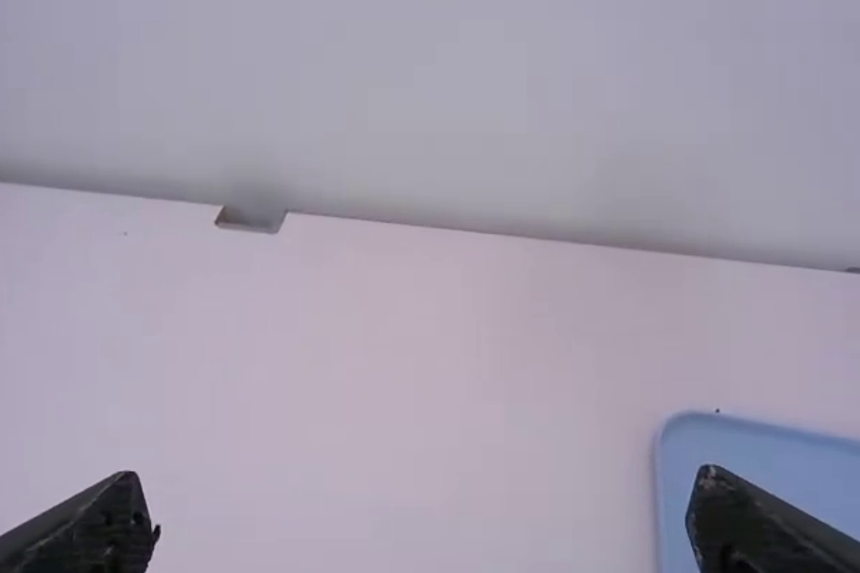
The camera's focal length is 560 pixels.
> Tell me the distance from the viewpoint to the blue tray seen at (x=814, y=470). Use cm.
37.0 cm
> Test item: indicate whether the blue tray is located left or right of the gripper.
Right
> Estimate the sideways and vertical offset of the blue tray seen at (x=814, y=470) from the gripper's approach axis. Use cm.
Right: 26.7 cm, down: 19.4 cm
